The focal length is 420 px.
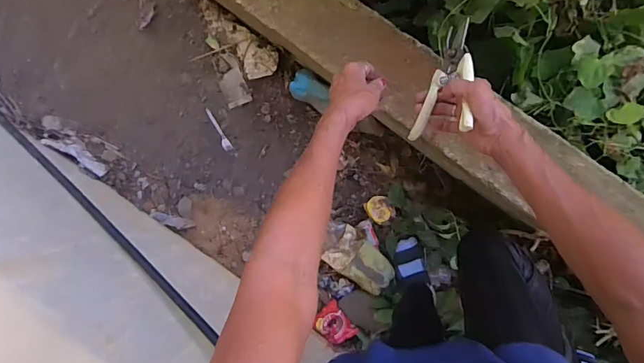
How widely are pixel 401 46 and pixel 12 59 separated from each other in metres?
1.076

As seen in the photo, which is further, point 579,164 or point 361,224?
point 361,224

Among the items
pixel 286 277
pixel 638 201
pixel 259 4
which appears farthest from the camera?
pixel 259 4

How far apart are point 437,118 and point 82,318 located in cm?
65.3

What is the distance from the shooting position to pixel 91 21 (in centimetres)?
116.3

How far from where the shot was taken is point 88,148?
47.21 inches

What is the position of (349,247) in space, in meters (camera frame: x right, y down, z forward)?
(0.078, 0.187, 1.197)

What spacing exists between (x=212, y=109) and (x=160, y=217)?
344 millimetres

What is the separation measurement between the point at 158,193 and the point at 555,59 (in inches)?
43.36

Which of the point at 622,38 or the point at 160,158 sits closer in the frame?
the point at 622,38

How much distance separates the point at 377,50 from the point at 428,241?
55.2 cm

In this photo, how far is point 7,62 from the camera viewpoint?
3.869 ft

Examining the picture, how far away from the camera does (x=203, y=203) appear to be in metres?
1.226

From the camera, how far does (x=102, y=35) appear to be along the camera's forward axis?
1.170 metres

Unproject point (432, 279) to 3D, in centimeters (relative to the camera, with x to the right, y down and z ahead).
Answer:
(31.5, 27.8, 120.9)

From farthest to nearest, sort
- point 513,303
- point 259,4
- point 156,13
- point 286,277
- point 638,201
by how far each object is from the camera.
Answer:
point 156,13, point 259,4, point 638,201, point 513,303, point 286,277

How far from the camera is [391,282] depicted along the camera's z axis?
47.86 inches

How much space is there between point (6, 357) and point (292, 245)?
0.505m

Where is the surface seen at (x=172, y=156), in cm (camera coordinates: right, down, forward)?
(-42.7, -7.2, 120.8)

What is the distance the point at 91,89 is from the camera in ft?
3.907

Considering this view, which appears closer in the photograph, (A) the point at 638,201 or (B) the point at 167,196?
(A) the point at 638,201

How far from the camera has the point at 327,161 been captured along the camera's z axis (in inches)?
16.43

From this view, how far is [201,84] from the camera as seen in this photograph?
1168mm
